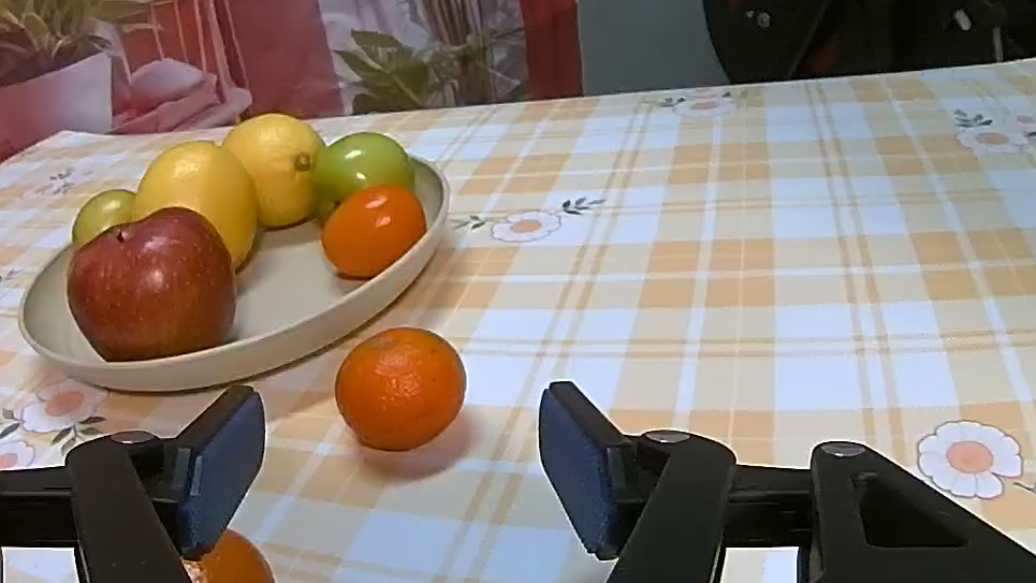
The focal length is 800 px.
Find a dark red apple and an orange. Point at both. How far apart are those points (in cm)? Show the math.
Dark red apple: pixel (148, 287), depth ≈ 25.6 cm
Orange: pixel (405, 379), depth ≈ 21.9 cm
Gap in the image plane ≈ 8.7 cm
Depth gap = 25.6 - 21.9 = 3.7 cm
Straight-line distance = sqrt(gap in the image plane^2 + depth gap^2) = sqrt(8.7^2 + 3.7^2) = 9.5 cm
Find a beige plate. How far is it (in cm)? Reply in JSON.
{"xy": [327, 311], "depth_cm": 26.6}
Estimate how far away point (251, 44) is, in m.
0.90
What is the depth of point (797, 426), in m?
0.20
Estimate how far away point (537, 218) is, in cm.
35.6
